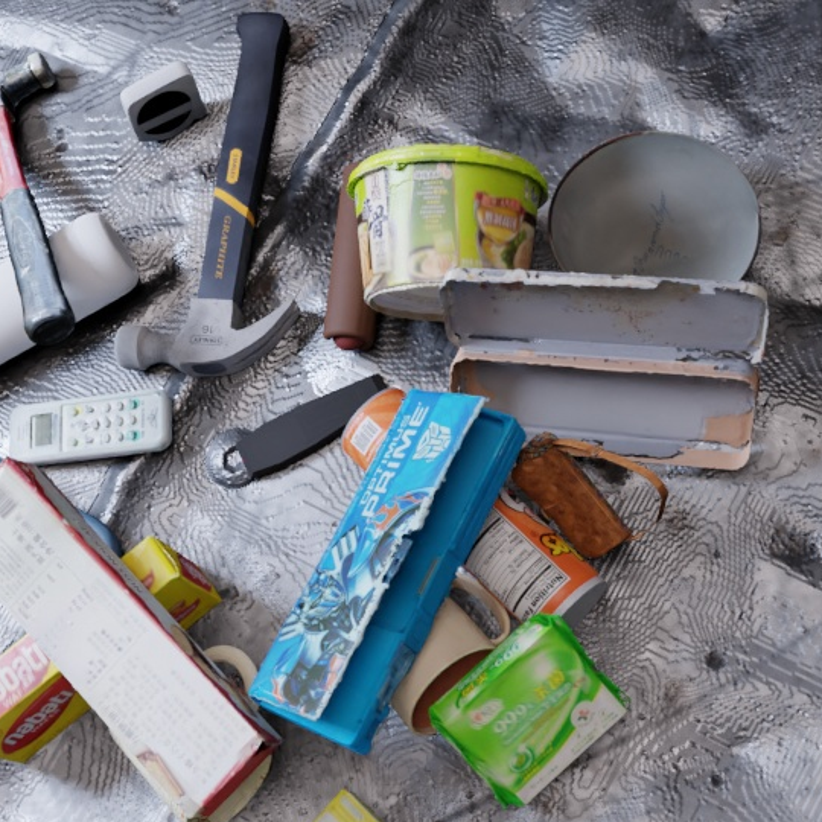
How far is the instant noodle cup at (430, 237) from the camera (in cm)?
101.2
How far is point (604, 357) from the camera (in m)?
0.93
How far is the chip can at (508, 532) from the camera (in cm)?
99.5
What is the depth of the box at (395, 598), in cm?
92.1
